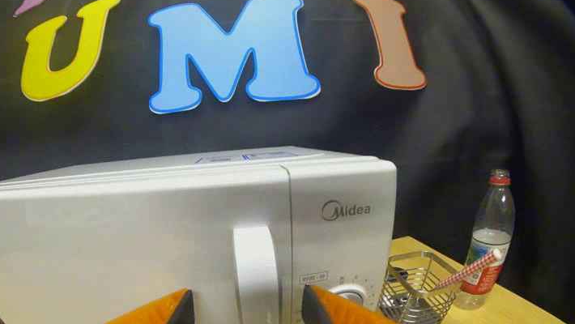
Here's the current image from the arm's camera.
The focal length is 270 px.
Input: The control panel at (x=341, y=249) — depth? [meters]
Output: Approx. 0.153 m
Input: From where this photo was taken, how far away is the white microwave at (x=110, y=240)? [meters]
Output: Approx. 0.116 m
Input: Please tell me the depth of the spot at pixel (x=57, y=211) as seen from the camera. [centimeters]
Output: Approx. 10.8 cm
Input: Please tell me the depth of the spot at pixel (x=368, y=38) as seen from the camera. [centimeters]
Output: Approx. 51.6 cm
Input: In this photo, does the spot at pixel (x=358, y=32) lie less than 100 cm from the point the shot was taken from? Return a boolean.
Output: True
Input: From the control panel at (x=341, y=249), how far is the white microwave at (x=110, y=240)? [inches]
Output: Approx. 5.4 in
